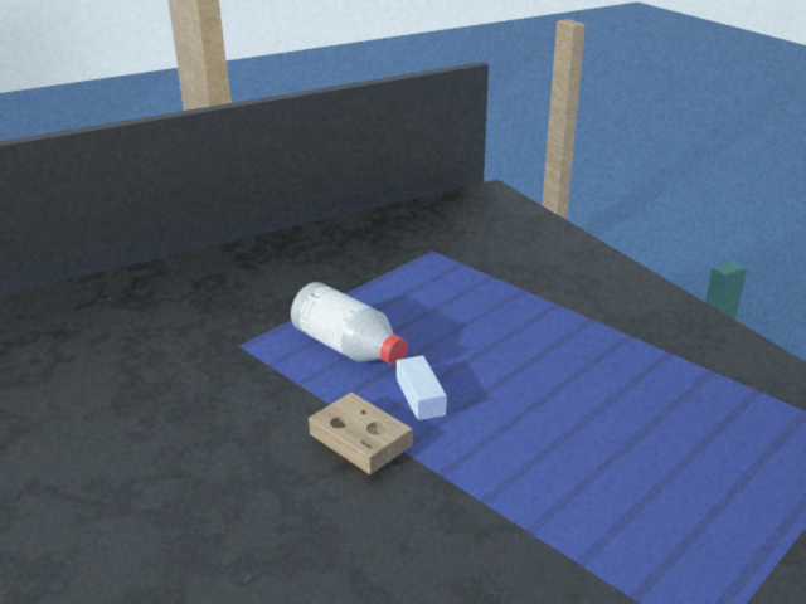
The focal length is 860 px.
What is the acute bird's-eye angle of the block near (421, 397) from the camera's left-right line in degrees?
73°
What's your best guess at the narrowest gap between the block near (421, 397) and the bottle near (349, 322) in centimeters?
0.6 centimeters
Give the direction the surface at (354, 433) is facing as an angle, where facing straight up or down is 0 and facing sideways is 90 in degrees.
0°
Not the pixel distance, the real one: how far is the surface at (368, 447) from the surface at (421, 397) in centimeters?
8.1 centimeters
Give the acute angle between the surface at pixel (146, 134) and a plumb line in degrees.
0°
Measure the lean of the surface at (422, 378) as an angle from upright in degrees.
90°
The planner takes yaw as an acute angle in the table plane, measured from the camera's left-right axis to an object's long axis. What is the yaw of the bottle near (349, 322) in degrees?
43°
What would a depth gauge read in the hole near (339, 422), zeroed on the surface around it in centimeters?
1.2 centimeters
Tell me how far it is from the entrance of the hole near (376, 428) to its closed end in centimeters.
0.6 centimeters
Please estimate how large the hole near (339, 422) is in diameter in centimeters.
1.8 centimeters
